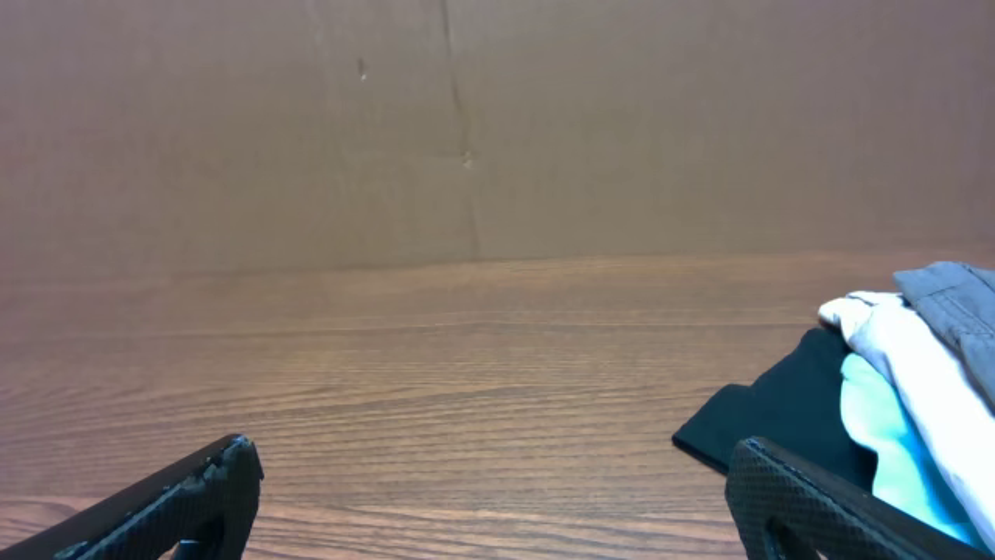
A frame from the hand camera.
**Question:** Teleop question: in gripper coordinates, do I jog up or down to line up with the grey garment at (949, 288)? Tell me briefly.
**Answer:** It's down.

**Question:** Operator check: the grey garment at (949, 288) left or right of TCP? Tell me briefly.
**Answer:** Measured against the claw, the grey garment lies right.

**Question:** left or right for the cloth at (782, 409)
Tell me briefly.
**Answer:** The cloth at (782, 409) lies to the gripper's right.

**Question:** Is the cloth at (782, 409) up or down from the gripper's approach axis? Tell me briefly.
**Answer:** Move down.

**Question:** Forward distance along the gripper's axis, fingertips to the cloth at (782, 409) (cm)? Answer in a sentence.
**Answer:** Projected onto the approach axis, the distance from the fingertips to the cloth at (782, 409) comes to 20.6 centimetres.

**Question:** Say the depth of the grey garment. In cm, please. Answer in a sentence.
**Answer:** The grey garment has a depth from the camera of 33.8 centimetres.

